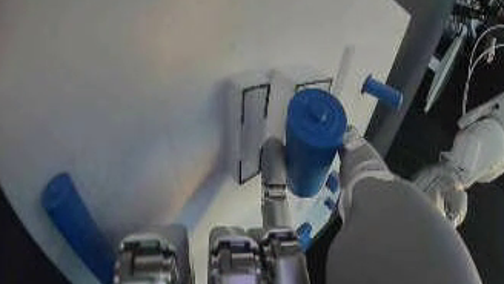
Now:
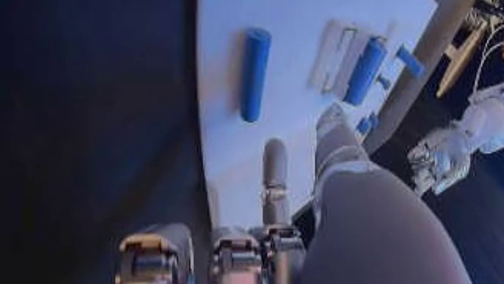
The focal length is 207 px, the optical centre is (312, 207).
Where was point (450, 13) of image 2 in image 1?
[427, 25]
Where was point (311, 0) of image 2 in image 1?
[171, 72]
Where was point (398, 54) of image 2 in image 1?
[365, 89]
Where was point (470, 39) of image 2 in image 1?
[453, 48]
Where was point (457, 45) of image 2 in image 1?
[439, 56]
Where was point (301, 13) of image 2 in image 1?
[161, 97]
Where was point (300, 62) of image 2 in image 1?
[191, 160]
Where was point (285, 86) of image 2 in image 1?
[180, 197]
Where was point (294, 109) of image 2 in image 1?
[210, 213]
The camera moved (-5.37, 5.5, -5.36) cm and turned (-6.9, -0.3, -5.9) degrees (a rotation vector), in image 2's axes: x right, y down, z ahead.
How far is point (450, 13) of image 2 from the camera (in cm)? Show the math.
Match in image 1: (427, 25)
Lens distortion: too large to triangulate
Depth ≈ 33.0 cm
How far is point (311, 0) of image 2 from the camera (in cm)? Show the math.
Match in image 1: (171, 72)
Lens distortion: too large to triangulate
Depth ≈ 11.7 cm
